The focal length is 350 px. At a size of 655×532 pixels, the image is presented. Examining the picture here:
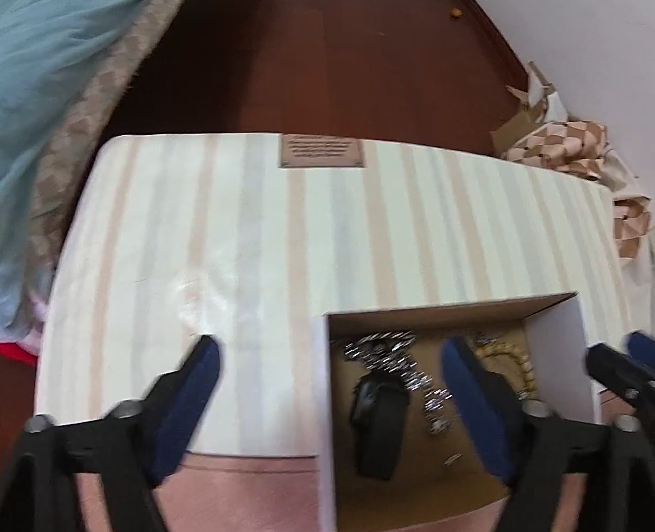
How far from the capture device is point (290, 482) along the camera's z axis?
0.663 ft

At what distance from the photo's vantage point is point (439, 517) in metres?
0.141

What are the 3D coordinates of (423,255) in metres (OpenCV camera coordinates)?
(0.077, -0.008, 0.269)

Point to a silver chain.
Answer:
(391,359)

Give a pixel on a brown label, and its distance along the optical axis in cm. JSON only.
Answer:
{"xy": [322, 150], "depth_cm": 29.7}

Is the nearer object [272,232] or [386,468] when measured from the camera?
[386,468]

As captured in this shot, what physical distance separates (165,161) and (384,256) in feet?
0.705

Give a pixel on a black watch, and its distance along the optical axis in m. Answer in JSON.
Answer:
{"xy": [378, 418], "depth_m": 0.175}

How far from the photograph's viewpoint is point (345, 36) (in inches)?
41.66

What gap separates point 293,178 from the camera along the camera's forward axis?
11.22 inches

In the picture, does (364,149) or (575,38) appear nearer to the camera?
(364,149)

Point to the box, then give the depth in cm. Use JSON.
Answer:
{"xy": [559, 348], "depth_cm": 20.4}

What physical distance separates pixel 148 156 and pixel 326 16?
1224 mm

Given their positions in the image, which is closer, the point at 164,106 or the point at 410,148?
the point at 410,148

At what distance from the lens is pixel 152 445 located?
0.212 ft

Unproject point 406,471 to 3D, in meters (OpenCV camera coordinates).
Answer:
(0.055, 0.146, 0.208)

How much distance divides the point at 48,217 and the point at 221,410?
0.965 feet

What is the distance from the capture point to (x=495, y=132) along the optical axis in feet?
2.593

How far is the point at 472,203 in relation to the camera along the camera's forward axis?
290mm

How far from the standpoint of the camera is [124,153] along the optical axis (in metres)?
0.285

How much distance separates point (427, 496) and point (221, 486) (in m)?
0.138
